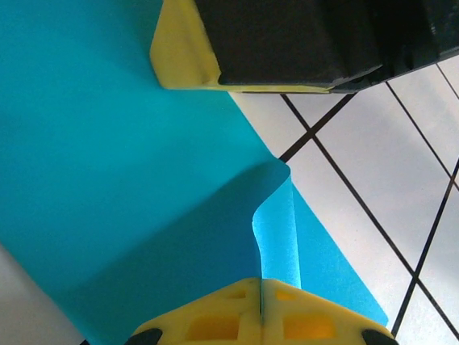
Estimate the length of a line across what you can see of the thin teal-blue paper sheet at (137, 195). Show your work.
Physical size ≈ 9.6 cm
Edge pixels: (30, 276), (242, 116)
Apparent size = √((242 - 30)² + (276 - 116)²) = 266 px
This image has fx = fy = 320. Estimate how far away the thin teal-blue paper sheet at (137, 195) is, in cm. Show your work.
Distance from the camera = focal length × physical size / apparent size = 320 × 9.6 / 266 = 11.5 cm
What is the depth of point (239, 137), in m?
0.139
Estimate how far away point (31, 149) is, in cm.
9.4
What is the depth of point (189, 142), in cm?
12.5
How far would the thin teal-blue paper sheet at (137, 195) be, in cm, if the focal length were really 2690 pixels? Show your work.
Distance from the camera = focal length × physical size / apparent size = 2690 × 9.6 / 266 = 97.1 cm
